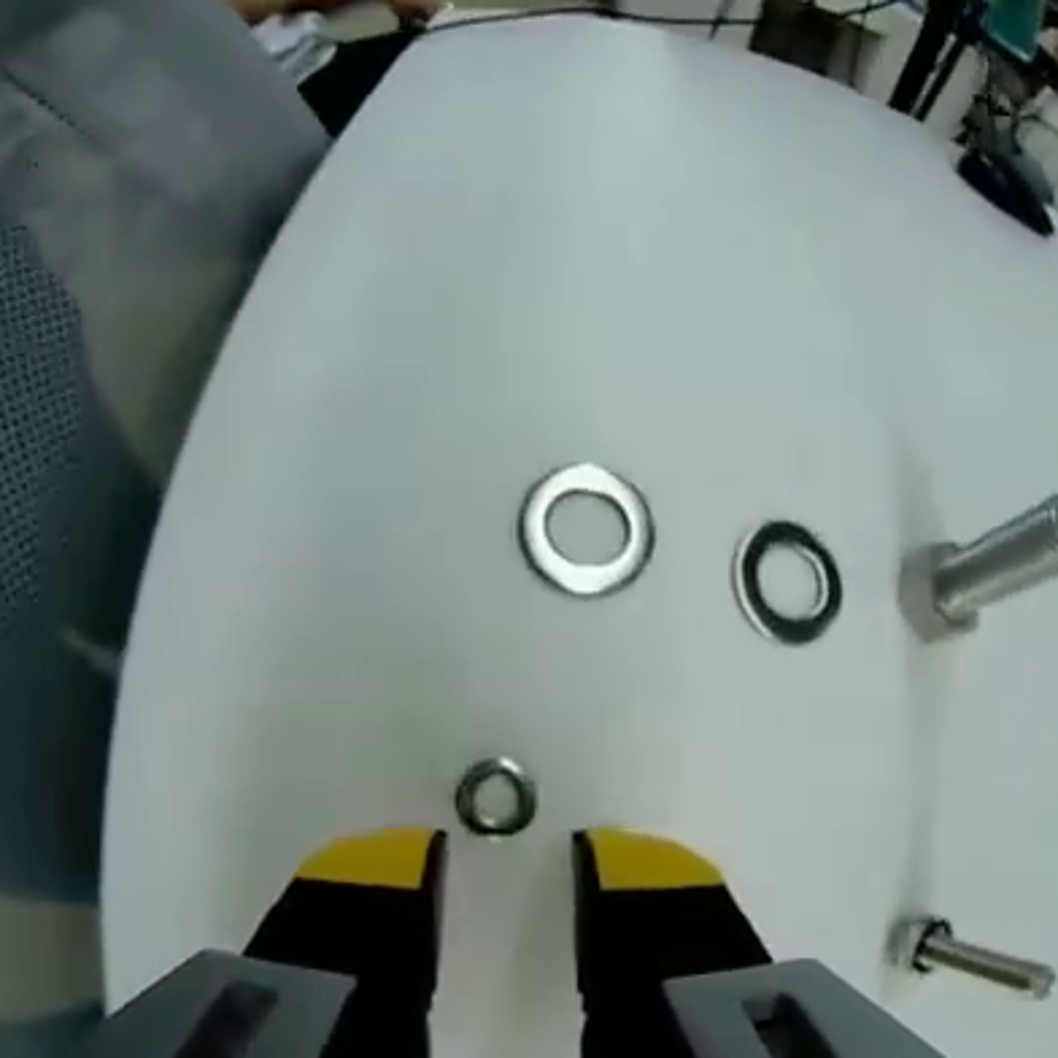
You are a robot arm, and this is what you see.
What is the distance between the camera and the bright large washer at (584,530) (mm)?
Approximately 150 mm.
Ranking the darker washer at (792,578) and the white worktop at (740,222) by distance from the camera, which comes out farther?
The white worktop.
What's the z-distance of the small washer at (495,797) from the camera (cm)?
Approximately 13 cm.
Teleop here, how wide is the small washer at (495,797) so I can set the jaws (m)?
Approximately 0.02 m.
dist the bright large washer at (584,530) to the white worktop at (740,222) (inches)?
Approximately 7 in.
